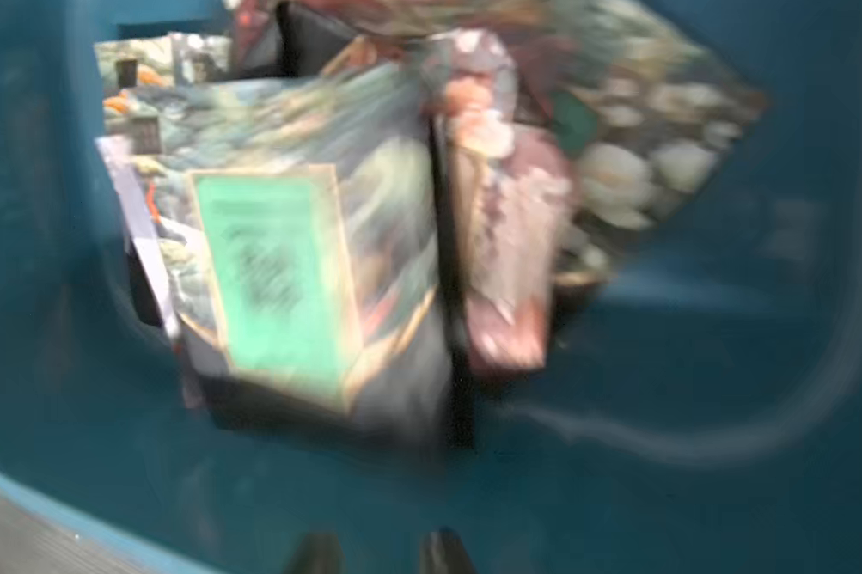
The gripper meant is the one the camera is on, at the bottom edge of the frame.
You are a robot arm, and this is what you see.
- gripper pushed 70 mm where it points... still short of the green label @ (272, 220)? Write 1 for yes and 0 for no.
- 0
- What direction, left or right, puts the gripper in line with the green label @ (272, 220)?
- left
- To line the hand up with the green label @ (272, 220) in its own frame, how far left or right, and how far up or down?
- left: 26 mm / up: 35 mm
